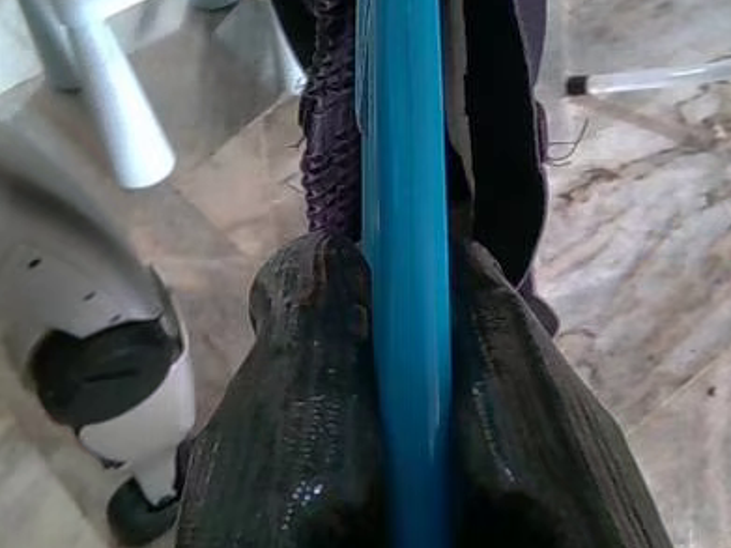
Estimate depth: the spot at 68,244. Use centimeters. Its depth is about 37.2 cm.
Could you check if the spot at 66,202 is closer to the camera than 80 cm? yes
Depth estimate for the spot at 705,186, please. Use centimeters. 96.2 cm from the camera.
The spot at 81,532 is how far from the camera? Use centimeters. 78.5 cm, roughly.
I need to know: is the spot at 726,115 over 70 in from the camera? no
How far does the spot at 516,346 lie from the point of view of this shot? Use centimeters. The spot at 516,346 sits about 6.7 cm away.
